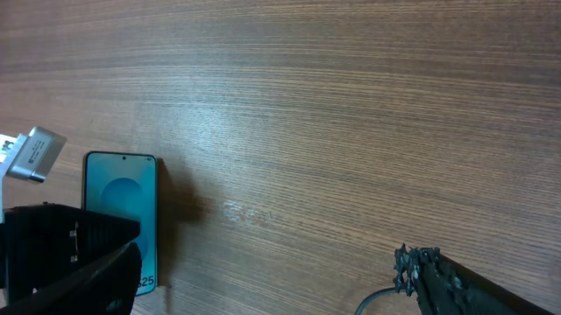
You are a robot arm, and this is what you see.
Are the gripper fingertips closer than 100 mm to the phone at pixel x=119, y=185? Answer in JSON. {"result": false}
